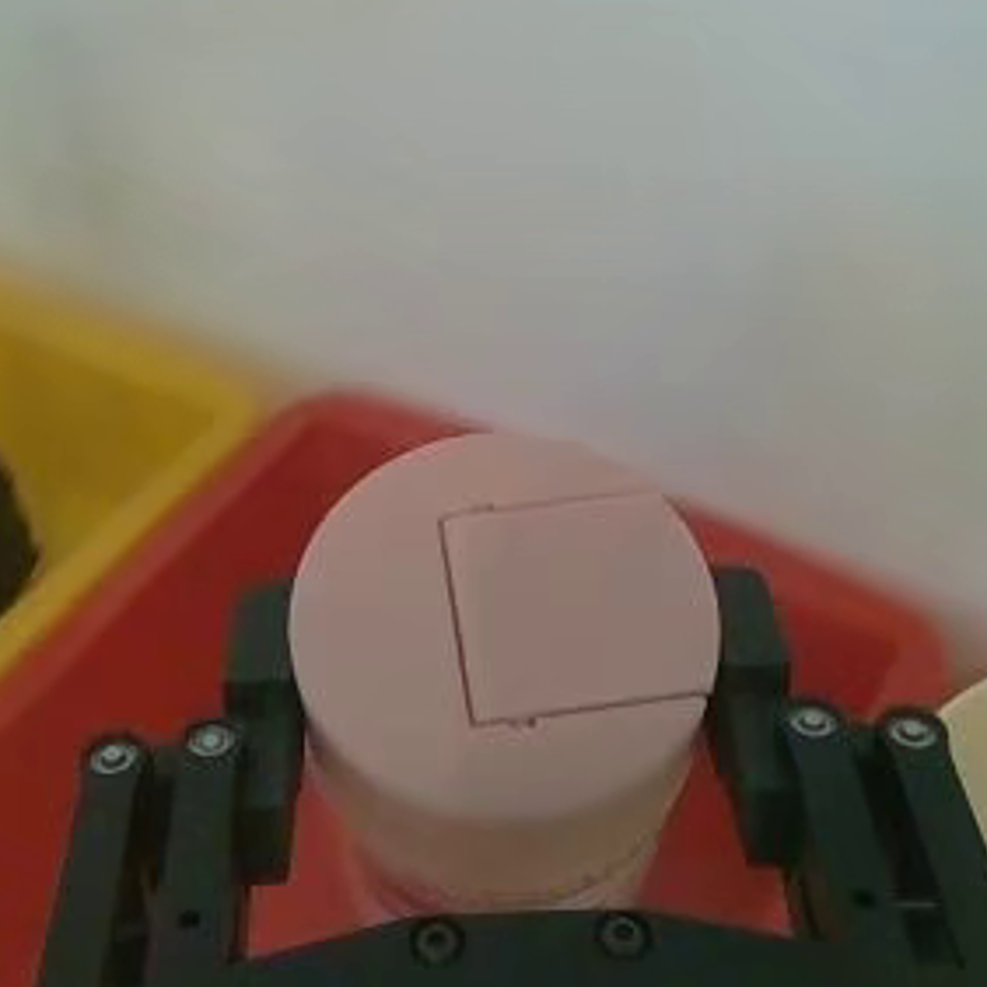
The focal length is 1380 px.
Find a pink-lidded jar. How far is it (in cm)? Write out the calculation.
Position in the image: (502, 603)
Edge pixels: (297, 685), (717, 659)
Span in the image = sqrt((717 - 297)^2 + (685 - 659)^2) = 421 px
Physical span ≈ 4.7 cm
Depth = focal length * physical span / span in the image = 1380 * 4.7 / 421 = 15.4 cm
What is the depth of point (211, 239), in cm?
40.5
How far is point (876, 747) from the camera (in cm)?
14.9
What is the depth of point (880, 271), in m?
0.29
